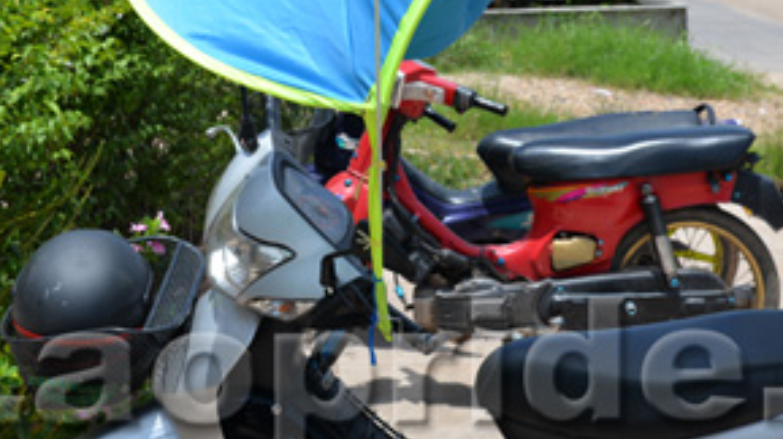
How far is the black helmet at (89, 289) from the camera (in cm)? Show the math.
Endpoints: (14, 285), (152, 285)
Physical size ≈ 29.7 cm
Apparent size = 152 − 14 = 138 px
Focal length ≈ 1520 px
Depth = focal length × physical size ÷ apparent size = 1520 × 29.7 ÷ 138 = 327.1 cm
